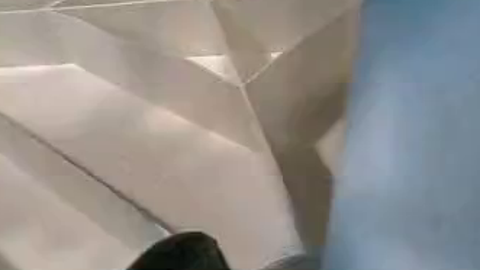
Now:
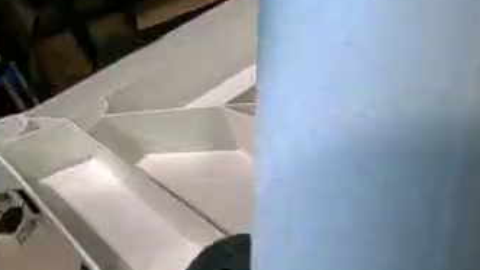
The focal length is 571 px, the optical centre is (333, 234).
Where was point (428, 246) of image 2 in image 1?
out of view
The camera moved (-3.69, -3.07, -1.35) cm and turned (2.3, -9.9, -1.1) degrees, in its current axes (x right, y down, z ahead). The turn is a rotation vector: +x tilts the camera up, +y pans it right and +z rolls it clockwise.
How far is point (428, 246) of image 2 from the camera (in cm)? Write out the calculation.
Same point in image 1: out of view, so can't triangulate
Depth by eye ~ 6.2 cm
